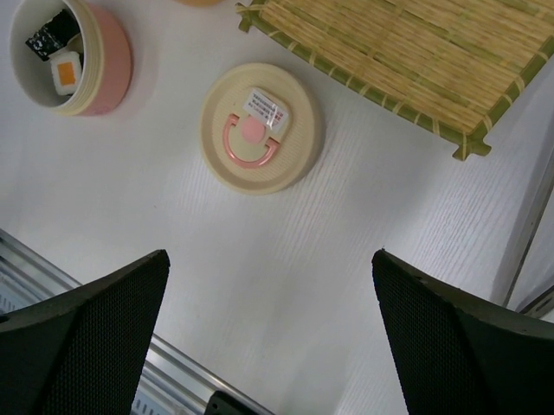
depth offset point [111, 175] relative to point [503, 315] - 31.6 cm
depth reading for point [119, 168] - 38.9 cm
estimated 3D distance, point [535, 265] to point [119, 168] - 41.0 cm
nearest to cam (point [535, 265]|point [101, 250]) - Point [535, 265]
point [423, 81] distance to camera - 25.0 cm
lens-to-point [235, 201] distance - 33.9 cm
